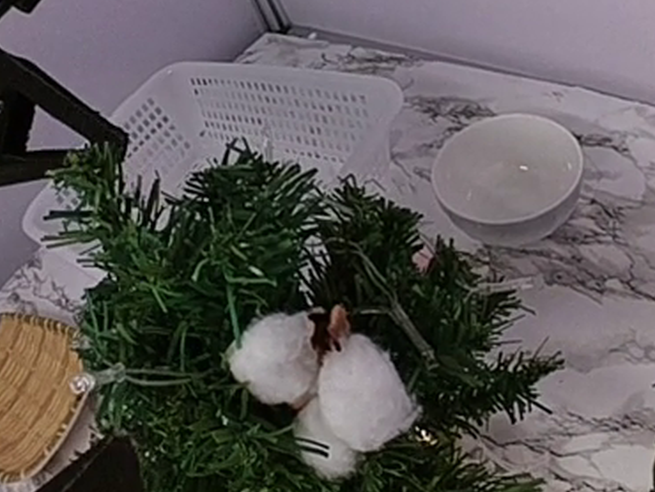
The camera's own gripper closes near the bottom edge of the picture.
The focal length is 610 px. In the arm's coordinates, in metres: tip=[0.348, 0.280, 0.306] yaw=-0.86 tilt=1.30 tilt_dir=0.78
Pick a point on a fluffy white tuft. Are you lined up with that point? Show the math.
Fluffy white tuft: pixel (331, 461)
Where the gripper would land if lowered vertically: below the image
Offset right in the image ≈ -0.041 m
Offset up in the image ≈ 0.032 m
Image right, in the arm's axes = (cos(yaw), sin(yaw)) = (cos(-0.86), sin(-0.86)) = (0.652, -0.758)
Image up, in the arm's axes = (-sin(yaw), cos(yaw)) = (0.758, 0.652)
Move = offset right × image right + offset up × image up = -0.041 × (0.652, -0.758) + 0.032 × (0.758, 0.652) = (-0.002, 0.052) m
Goal = tip + move = (0.348, 0.280) + (-0.002, 0.052) = (0.346, 0.332) m
Distance to move = √((-0.002)² + 0.052²) = 0.052 m
Lined up (within 0.02 m)? 0.052 ≥ 0.02, so no
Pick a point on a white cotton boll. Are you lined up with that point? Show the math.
White cotton boll: pixel (367, 404)
Where the gripper would land if lowered vertically: below the image
Offset right in the image ≈ -0.024 m
Offset up in the image ≈ 0.041 m
Image right, in the arm's axes = (cos(yaw), sin(yaw)) = (cos(-0.86), sin(-0.86)) = (0.652, -0.758)
Image up, in the arm's axes = (-sin(yaw), cos(yaw)) = (0.758, 0.652)
Move = offset right × image right + offset up × image up = -0.024 × (0.652, -0.758) + 0.041 × (0.758, 0.652) = (0.015, 0.045) m
Goal = tip + move = (0.348, 0.280) + (0.015, 0.045) = (0.363, 0.325) m
Distance to move = √(0.015² + 0.045²) = 0.047 m
Lined up (within 0.02 m)? 0.047 ≥ 0.02, so no
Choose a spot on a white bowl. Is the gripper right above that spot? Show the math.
White bowl: pixel (505, 174)
Where the gripper would land if lowered vertically: below the image
Offset right in the image ≈ 0.027 m
Offset up in the image ≈ 0.336 m
Image right, in the arm's axes = (cos(yaw), sin(yaw)) = (cos(-0.86), sin(-0.86)) = (0.652, -0.758)
Image up, in the arm's axes = (-sin(yaw), cos(yaw)) = (0.758, 0.652)
Move = offset right × image right + offset up × image up = 0.027 × (0.652, -0.758) + 0.336 × (0.758, 0.652) = (0.272, 0.199) m
Goal = tip + move = (0.348, 0.280) + (0.272, 0.199) = (0.620, 0.479) m
Distance to move = √(0.272² + 0.199²) = 0.337 m
Lined up (within 0.02 m)? 0.337 ≥ 0.02, so no
